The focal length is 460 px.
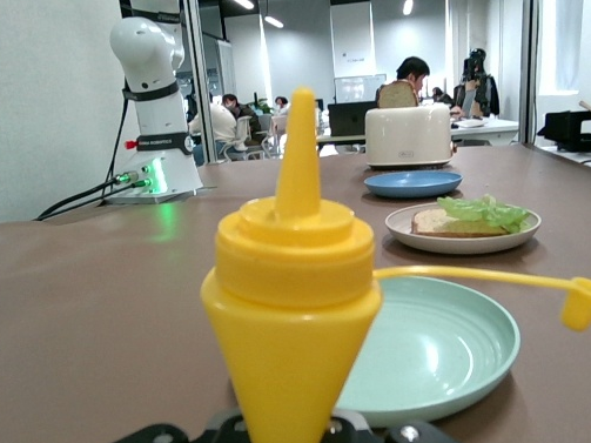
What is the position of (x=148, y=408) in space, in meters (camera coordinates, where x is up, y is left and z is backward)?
(-0.122, 0.096, -0.301)

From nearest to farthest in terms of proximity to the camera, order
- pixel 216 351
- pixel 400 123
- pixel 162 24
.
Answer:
pixel 216 351 < pixel 162 24 < pixel 400 123

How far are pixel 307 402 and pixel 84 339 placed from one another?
366mm

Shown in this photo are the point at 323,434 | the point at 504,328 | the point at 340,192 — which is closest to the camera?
the point at 323,434

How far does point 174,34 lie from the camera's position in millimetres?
1077

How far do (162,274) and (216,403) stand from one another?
0.947 ft

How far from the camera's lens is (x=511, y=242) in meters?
0.510

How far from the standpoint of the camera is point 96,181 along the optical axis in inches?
53.24

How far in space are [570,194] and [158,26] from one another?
2.980 ft

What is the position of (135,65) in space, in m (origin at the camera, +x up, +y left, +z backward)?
(0.334, 0.340, -0.995)

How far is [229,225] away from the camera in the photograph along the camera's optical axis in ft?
0.341

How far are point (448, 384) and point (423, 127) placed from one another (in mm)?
1003

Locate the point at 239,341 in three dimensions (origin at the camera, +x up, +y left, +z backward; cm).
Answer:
(-2.6, 1.2, -9.8)

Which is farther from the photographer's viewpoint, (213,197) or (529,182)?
(213,197)

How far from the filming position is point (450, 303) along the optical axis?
0.377 meters

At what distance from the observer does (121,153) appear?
3.844 feet

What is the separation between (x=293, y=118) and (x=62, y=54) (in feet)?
4.514

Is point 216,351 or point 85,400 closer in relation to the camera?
point 85,400

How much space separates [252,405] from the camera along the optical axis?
0.344 feet

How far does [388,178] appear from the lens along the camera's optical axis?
99.7 centimetres

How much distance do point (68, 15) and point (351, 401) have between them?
1.379 metres

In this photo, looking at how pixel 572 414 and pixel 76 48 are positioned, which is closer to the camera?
pixel 572 414

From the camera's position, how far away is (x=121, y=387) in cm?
32.9
